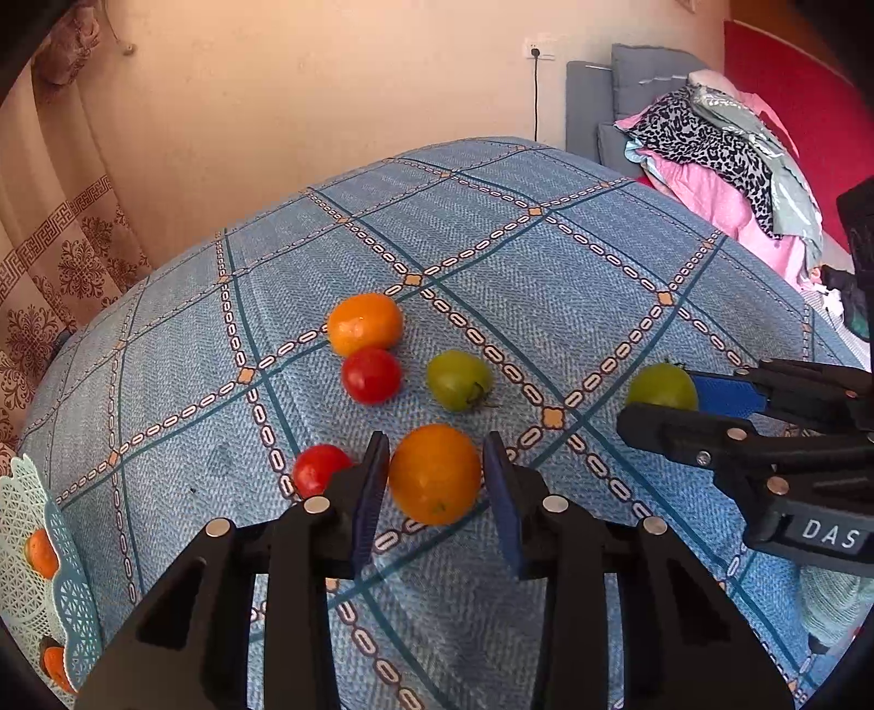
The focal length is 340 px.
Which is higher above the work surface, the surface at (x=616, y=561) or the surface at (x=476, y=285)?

The surface at (x=616, y=561) is higher.

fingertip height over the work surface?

The tips are 1.8 cm up.

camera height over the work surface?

It's 14.2 cm up.

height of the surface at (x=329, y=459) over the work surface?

It's 1.9 cm up.

